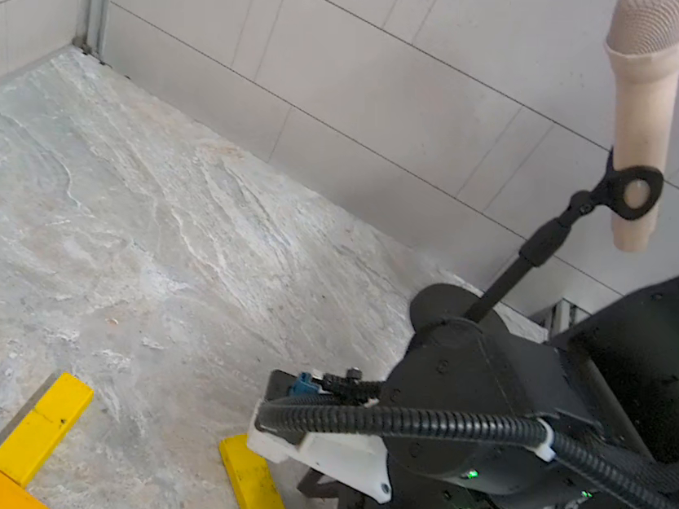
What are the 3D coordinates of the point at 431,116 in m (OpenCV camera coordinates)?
(0.099, -0.151, 0.733)

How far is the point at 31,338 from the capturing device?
401mm

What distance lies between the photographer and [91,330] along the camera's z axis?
0.43 metres

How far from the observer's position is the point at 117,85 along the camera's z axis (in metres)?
0.69

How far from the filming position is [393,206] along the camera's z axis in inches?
31.43

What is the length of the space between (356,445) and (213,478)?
0.486 ft

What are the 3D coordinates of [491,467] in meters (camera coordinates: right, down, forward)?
(0.061, 0.087, 0.253)

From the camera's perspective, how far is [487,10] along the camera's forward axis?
668mm

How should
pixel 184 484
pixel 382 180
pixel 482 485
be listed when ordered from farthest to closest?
pixel 382 180, pixel 184 484, pixel 482 485

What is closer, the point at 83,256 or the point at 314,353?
the point at 83,256

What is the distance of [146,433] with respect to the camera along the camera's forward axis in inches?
15.67

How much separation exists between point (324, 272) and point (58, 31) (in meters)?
0.48

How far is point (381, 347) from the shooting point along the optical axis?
58.6 cm

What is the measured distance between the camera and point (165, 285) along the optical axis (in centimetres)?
50.6

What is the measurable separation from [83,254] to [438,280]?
1.373 ft

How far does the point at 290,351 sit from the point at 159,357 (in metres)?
0.13

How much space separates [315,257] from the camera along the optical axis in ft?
2.08

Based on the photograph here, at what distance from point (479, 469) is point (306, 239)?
424 millimetres

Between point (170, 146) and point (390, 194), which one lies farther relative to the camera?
point (390, 194)

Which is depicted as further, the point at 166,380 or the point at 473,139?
the point at 473,139

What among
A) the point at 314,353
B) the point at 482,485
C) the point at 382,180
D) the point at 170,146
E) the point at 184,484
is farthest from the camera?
the point at 382,180

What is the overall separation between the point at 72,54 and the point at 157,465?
0.55m

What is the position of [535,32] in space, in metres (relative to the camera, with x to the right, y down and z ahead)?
(0.189, -0.211, 0.670)
